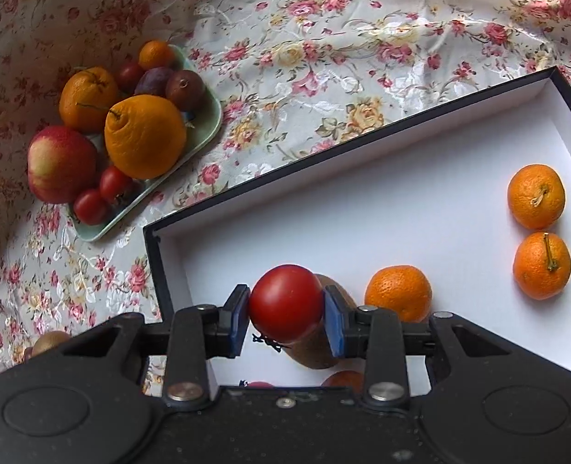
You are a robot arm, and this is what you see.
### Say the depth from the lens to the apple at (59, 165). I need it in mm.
around 242 mm

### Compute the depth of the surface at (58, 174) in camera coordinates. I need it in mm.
around 244 mm

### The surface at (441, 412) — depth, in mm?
around 49 mm

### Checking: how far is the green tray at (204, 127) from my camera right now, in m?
around 0.27 m

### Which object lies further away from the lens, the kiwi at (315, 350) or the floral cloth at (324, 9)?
the floral cloth

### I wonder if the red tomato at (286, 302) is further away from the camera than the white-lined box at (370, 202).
no

